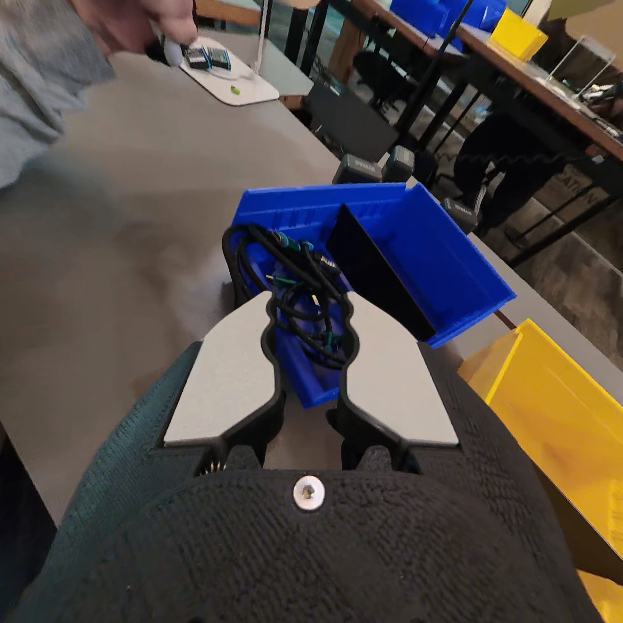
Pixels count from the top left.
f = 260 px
Along the camera's viewing axis, point (x=11, y=405) is 200 mm out.
The depth of point (x=446, y=402) is 72 mm.
In this image, the depth of point (x=198, y=216) is roughly 350 mm.
In the real scene, point (x=389, y=278) and point (x=405, y=394) are separated by 252 mm, point to point.
A string stretched from point (x=198, y=216) to point (x=11, y=405) would measure 261 mm.
A string stretched from point (x=14, y=244) to point (x=24, y=203) would measure 56 mm.
